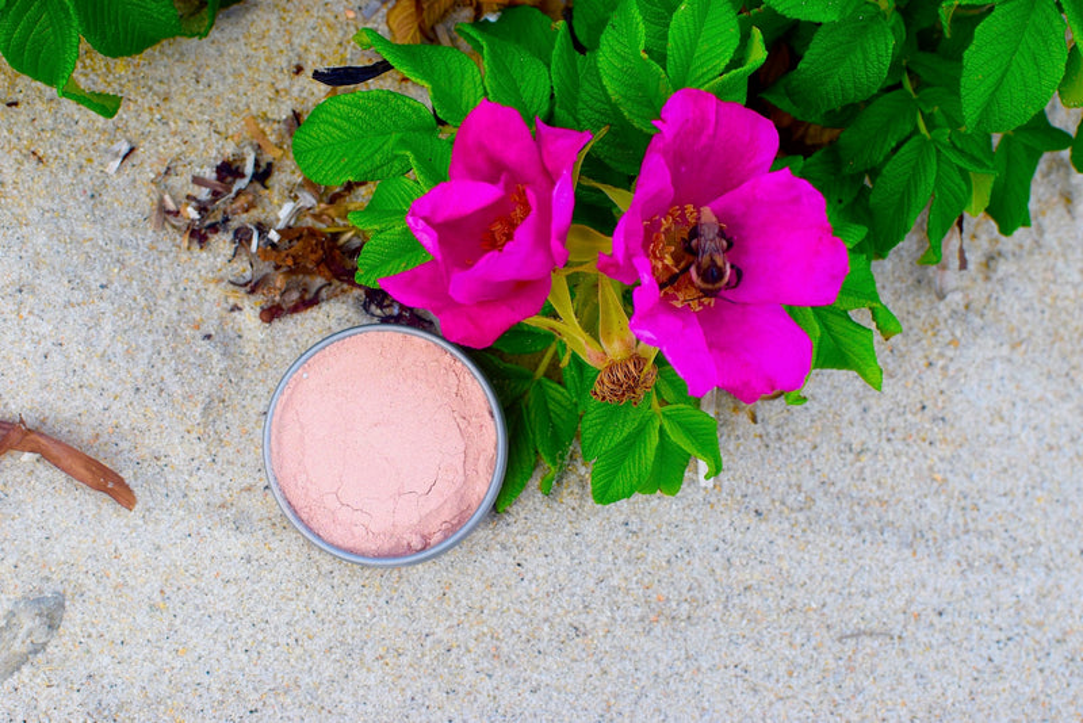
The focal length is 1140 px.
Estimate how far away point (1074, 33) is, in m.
0.297
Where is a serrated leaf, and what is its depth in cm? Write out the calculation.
Pixel: (360, 137)
Endpoints: (294, 156), (431, 115)
Size in pixels = sqrt((431 - 294)^2 + (156 - 115)^2) = 143 px
Real size ≈ 3.8 cm
Distance = focal length * real size / size in pixels = 1140 * 3.8 / 143 = 30.3 cm
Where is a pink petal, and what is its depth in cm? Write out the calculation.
Pixel: (723, 343)
Endpoints: (634, 313), (807, 371)
Size in pixels = sqrt((807 - 634)^2 + (371 - 313)^2) = 182 px
Real size ≈ 4.1 cm
Distance = focal length * real size / size in pixels = 1140 * 4.1 / 182 = 25.7 cm
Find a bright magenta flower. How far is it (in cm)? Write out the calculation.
Pixel: (728, 263)
Endpoints: (693, 90), (753, 401)
Size in pixels = sqrt((753 - 693)^2 + (401 - 90)^2) = 317 px
Real size ≈ 7.1 cm
Distance = focal length * real size / size in pixels = 1140 * 7.1 / 317 = 25.5 cm
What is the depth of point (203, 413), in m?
0.424
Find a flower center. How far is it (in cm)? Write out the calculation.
Pixel: (691, 256)
Endpoints: (672, 207), (708, 305)
Size in pixels = sqrt((708 - 672)^2 + (305 - 207)^2) = 104 px
Real size ≈ 2.4 cm
Distance = focal length * real size / size in pixels = 1140 * 2.4 / 104 = 26.3 cm
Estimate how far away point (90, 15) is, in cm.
34.8
